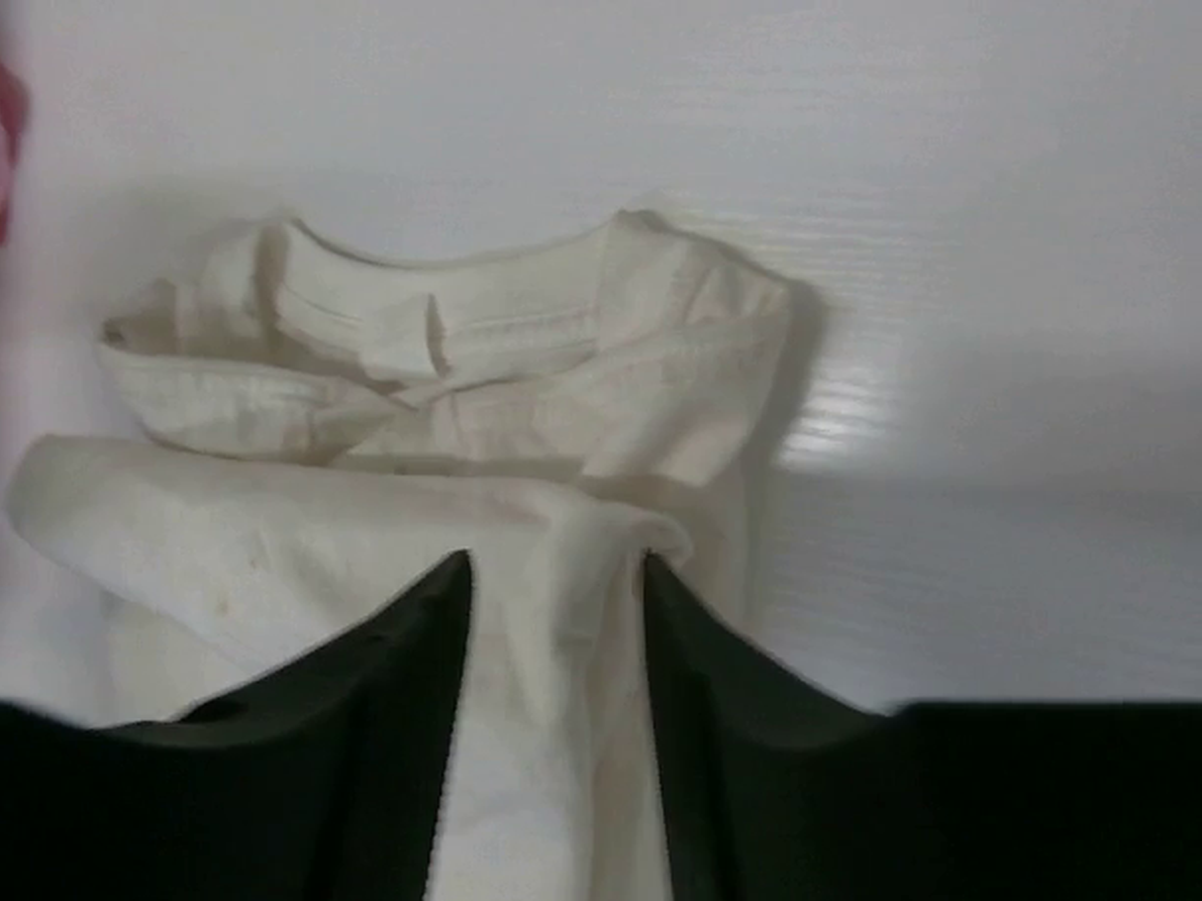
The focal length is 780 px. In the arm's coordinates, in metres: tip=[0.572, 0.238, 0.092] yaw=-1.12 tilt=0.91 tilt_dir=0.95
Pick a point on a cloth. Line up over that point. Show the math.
Cloth: at (543, 410)
Going straight down, the gripper lands at: (608, 550)
Error right in the picture ≈ -0.044 m
Error up in the picture ≈ 0.028 m
Picture right, in the arm's axes = (cos(yaw), sin(yaw)) = (cos(-1.12), sin(-1.12)) = (0.436, -0.900)
Picture up, in the arm's axes = (-sin(yaw), cos(yaw)) = (0.900, 0.436)
Move = error right × picture right + error up × picture up = -0.044 × (0.436, -0.900) + 0.028 × (0.900, 0.436) = (0.006, 0.052) m
Target = tip + move = (0.572, 0.238) + (0.006, 0.052) = (0.578, 0.290) m
Length of the move = √(0.006² + 0.052²) = 0.052 m
Lined up before the move (within 0.02 m)? 0.052 ≥ 0.02, so no
